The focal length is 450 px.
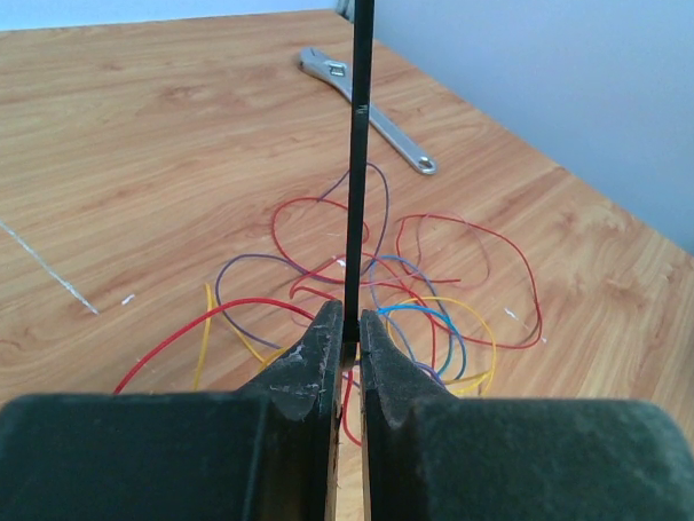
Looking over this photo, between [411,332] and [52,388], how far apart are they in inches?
8.80

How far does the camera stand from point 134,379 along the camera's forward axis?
0.251 meters

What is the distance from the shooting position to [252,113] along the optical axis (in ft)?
1.510

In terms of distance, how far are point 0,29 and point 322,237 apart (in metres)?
0.398

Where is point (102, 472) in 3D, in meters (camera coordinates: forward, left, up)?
(0.031, 0.017, -0.015)

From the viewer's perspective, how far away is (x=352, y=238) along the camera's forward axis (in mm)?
145

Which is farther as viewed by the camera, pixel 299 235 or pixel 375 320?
pixel 299 235

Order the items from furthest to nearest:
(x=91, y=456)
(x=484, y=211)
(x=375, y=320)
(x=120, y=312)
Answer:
(x=484, y=211) → (x=120, y=312) → (x=375, y=320) → (x=91, y=456)

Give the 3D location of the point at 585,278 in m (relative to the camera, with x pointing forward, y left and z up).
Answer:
(0.428, -0.231, -0.018)

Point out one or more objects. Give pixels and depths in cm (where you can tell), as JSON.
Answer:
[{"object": "wires", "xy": [413, 292]}, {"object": "silver wrench", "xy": [394, 134], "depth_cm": 49.7}, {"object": "desk", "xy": [150, 155], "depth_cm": 37.8}]

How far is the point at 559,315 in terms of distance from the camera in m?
0.382

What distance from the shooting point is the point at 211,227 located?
34.2cm

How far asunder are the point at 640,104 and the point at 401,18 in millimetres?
384

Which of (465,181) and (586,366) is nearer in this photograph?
(586,366)

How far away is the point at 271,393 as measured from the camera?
78 millimetres

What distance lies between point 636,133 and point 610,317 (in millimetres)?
297

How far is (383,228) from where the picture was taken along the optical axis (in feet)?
1.294

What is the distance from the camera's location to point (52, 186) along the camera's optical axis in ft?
1.072
